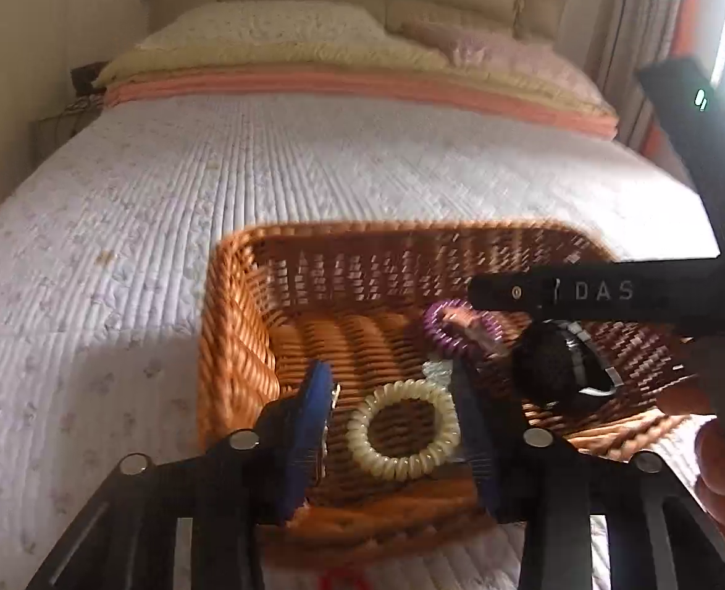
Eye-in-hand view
camera-to-surface at (90, 447) distance: 0.157 metres.
distant one of the surface at (666, 248), the surface at (423, 224): The surface at (666, 248).
the surface at (503, 587) to the surface at (423, 224) straight line: 0.222 metres.
camera range to the surface at (223, 541): 0.054 metres.
